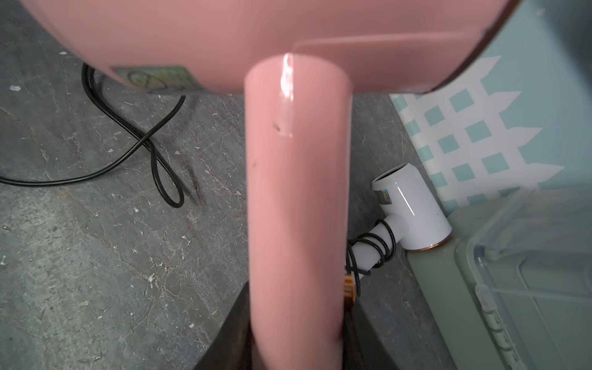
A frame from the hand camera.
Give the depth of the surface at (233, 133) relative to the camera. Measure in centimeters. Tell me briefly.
It's roughly 29.7 centimetres from the lens.
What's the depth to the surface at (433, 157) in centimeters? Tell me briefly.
Somewhere near 44.9 centimetres.
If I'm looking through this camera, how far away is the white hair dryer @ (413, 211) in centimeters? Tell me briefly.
Maybe 30.1 centimetres.
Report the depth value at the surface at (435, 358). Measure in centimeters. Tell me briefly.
Roughly 32.3 centimetres.
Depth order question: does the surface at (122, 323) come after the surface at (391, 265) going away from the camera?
No.
